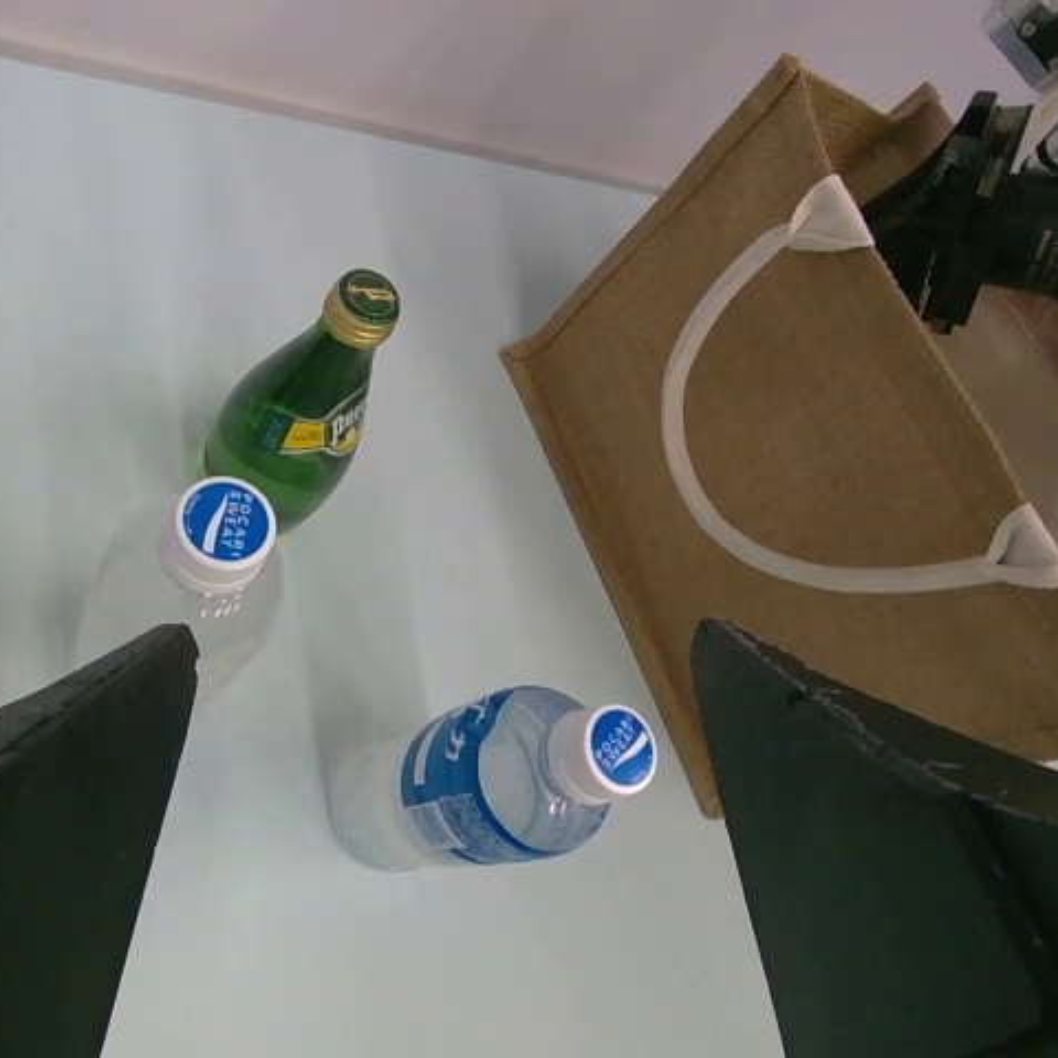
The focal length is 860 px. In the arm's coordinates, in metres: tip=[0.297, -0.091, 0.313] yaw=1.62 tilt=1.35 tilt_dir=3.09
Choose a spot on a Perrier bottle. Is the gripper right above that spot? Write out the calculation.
Perrier bottle: at (289, 428)
Going straight down, the gripper lands at: (175, 833)
Gap right in the image ≈ 0.011 m
Gap up in the image ≈ 0.157 m
Image right, in the arm's axes = (cos(yaw), sin(yaw)) = (cos(1.62), sin(1.62)) = (-0.049, 0.999)
Image up, in the arm's axes = (-sin(yaw), cos(yaw)) = (-0.999, -0.049)
Move = gap right · image right + gap up · image up = 0.011 · (-0.049, 0.999) + 0.157 · (-0.999, -0.049) = (-0.157, 0.003) m
Goal = tip + move = (0.297, -0.091) + (-0.157, 0.003) = (0.140, -0.088) m
Distance to move = √((-0.157)² + 0.003²) = 0.157 m
Lined up (within 0.02 m)? 0.157 ≥ 0.02, so no
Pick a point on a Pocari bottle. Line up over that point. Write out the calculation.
Pocari bottle: at (514, 776)
Going straight down, the gripper lands at: (175, 833)
Gap right in the image ≈ 0.088 m
Gap up in the image ≈ 0.005 m
Image right, in the arm's axes = (cos(yaw), sin(yaw)) = (cos(1.62), sin(1.62)) = (-0.049, 0.999)
Image up, in the arm's axes = (-sin(yaw), cos(yaw)) = (-0.999, -0.049)
Move = gap right · image right + gap up · image up = 0.088 · (-0.049, 0.999) + 0.005 · (-0.999, -0.049) = (-0.009, 0.088) m
Goal = tip + move = (0.297, -0.091) + (-0.009, 0.088) = (0.288, -0.003) m
Distance to move = √((-0.009)² + 0.088²) = 0.088 m
Lined up before moving (within 0.02 m)? 0.088 ≥ 0.02, so no
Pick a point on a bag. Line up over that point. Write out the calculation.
Bag: at (891, 497)
Going straight down, the gripper lands at: (175, 833)
Gap right in the image ≈ 0.265 m
Gap up in the image ≈ 0.135 m
Image right, in the arm's axes = (cos(yaw), sin(yaw)) = (cos(1.62), sin(1.62)) = (-0.049, 0.999)
Image up, in the arm's axes = (-sin(yaw), cos(yaw)) = (-0.999, -0.049)
Move = gap right · image right + gap up · image up = 0.265 · (-0.049, 0.999) + 0.135 · (-0.999, -0.049) = (-0.148, 0.258) m
Goal = tip + move = (0.297, -0.091) + (-0.148, 0.258) = (0.149, 0.167) m
Distance to move = √((-0.148)² + 0.258²) = 0.297 m
Lined up before moving (within 0.02 m)? 0.297 ≥ 0.02, so no
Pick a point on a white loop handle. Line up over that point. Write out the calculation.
White loop handle: at (1023, 556)
Going straight down, the gripper lands at: (175, 833)
Gap right in the image ≈ 0.286 m
Gap up in the image ≈ 0.094 m
Image right, in the arm's axes = (cos(yaw), sin(yaw)) = (cos(1.62), sin(1.62)) = (-0.049, 0.999)
Image up, in the arm's axes = (-sin(yaw), cos(yaw)) = (-0.999, -0.049)
Move = gap right · image right + gap up · image up = 0.286 · (-0.049, 0.999) + 0.094 · (-0.999, -0.049) = (-0.108, 0.281) m
Goal = tip + move = (0.297, -0.091) + (-0.108, 0.281) = (0.189, 0.190) m
Distance to move = √((-0.108)² + 0.281²) = 0.301 m
Lined up before moving (within 0.02 m)? 0.301 ≥ 0.02, so no
